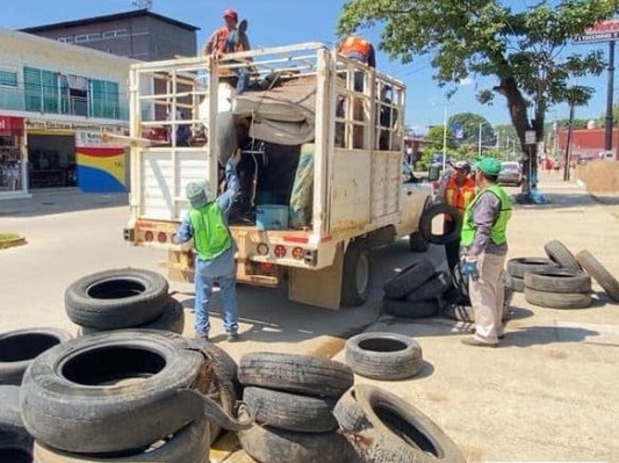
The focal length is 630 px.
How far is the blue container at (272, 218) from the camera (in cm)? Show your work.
Edges: (255, 217), (288, 217)
Real size ≈ 35.3 cm
Apparent size = 288 − 255 = 33 px
Distance from the camera = focal length × real size / apparent size = 630 × 35.3 / 33 = 673.9 cm
